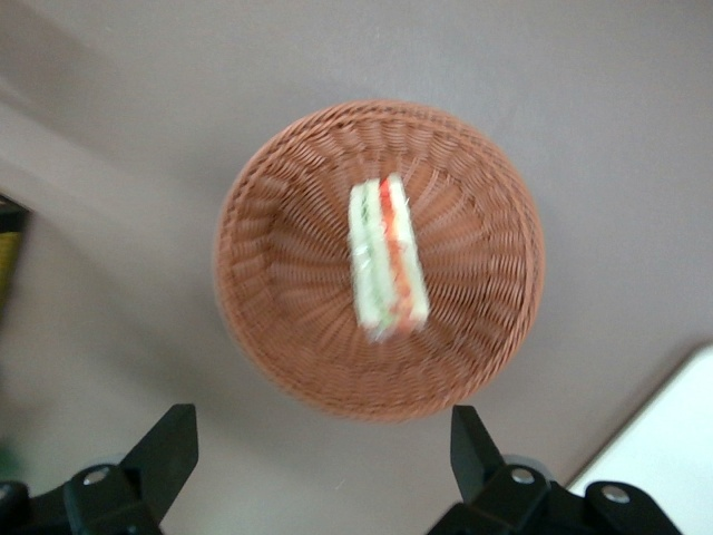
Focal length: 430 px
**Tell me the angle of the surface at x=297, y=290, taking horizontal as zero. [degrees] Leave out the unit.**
4

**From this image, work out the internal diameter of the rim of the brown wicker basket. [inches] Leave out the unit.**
10.8

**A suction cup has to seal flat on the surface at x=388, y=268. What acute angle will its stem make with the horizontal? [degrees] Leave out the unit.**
39

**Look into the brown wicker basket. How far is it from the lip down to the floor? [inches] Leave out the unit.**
1.7

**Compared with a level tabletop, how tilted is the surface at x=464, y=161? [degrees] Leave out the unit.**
58

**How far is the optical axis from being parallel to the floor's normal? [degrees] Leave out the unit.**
15

